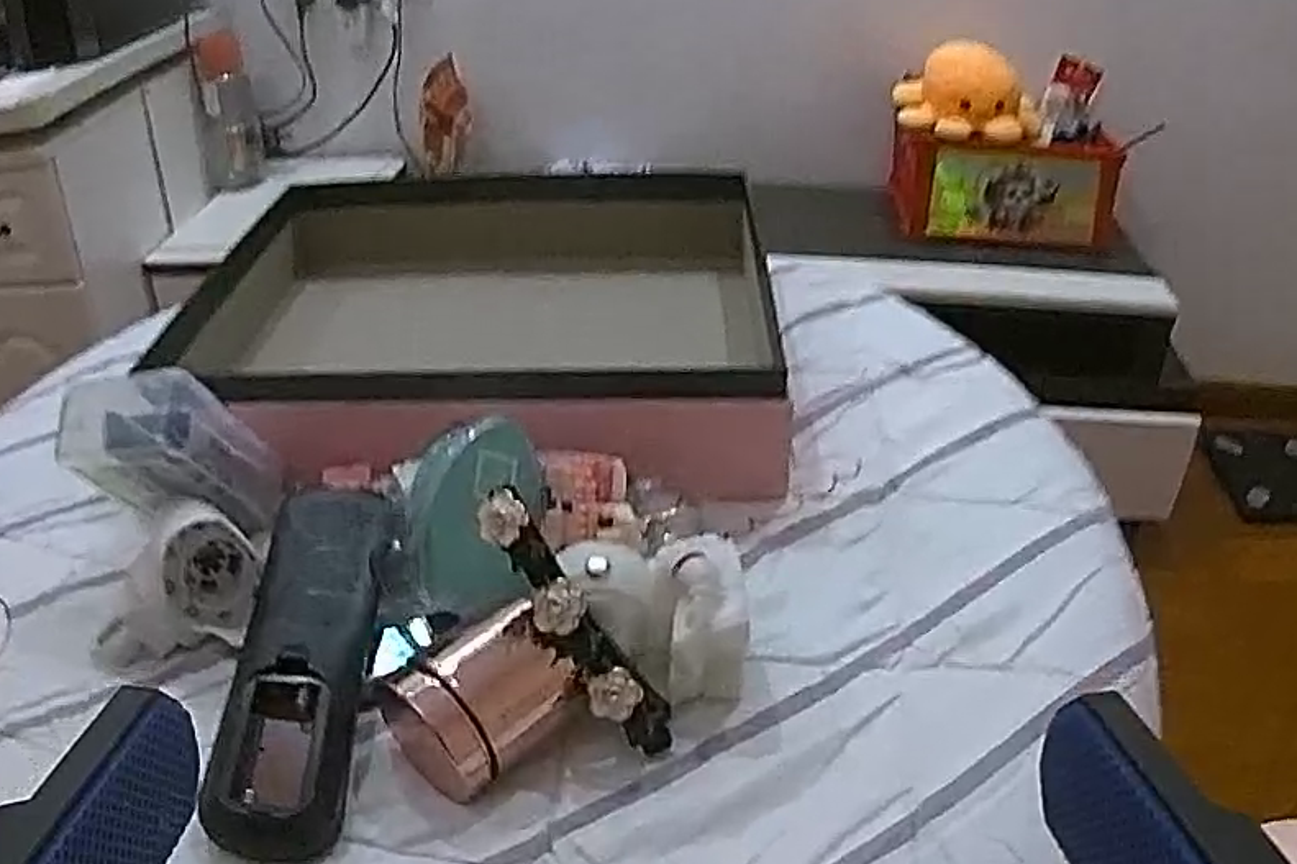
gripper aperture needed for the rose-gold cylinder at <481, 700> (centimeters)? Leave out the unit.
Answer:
5.5
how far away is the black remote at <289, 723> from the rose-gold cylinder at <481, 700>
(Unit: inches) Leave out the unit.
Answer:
2.5
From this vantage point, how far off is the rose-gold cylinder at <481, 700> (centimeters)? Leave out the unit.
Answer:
28.4
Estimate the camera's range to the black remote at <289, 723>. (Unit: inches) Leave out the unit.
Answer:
11.6
